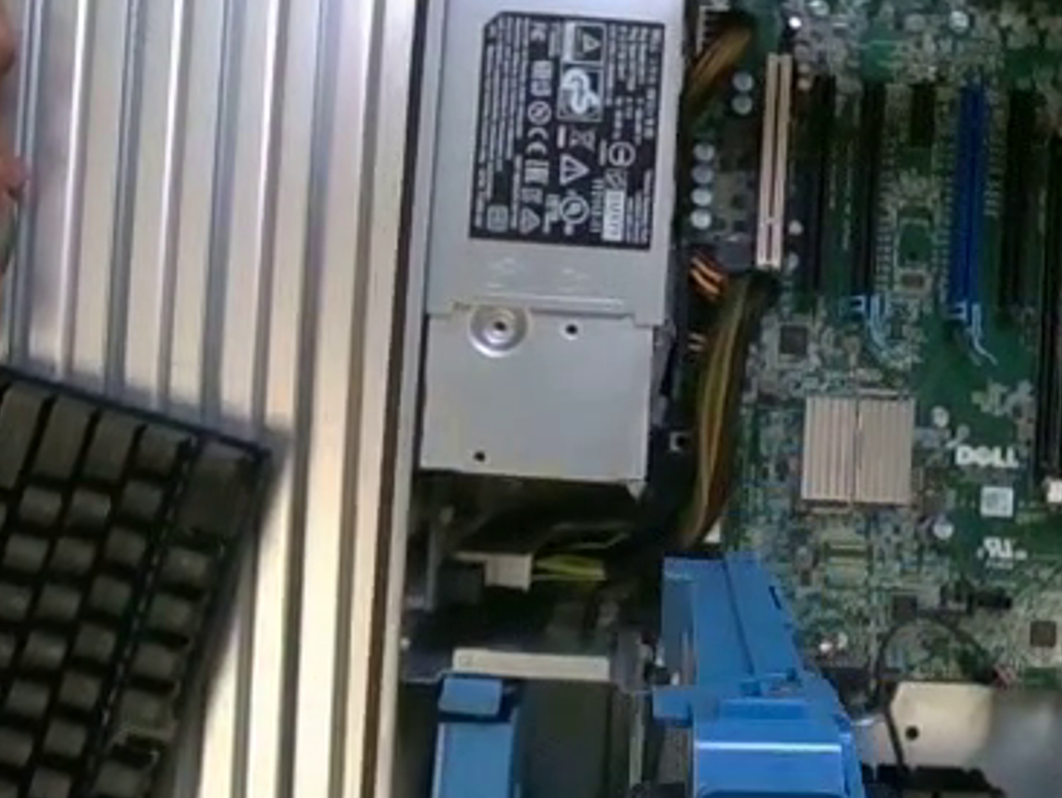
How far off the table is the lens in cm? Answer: approx. 48.0 centimeters
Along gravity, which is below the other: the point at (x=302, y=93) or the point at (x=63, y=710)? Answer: the point at (x=302, y=93)
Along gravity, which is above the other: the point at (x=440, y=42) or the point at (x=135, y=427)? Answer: the point at (x=440, y=42)
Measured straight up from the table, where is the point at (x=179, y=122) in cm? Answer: approx. 0.0 centimeters
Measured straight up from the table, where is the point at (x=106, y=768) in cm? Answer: approx. 3.5 centimeters
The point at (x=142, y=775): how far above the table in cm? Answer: approx. 3.3 centimeters
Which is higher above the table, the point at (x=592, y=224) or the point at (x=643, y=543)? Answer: the point at (x=592, y=224)
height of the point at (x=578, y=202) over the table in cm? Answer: approx. 16.3 centimeters
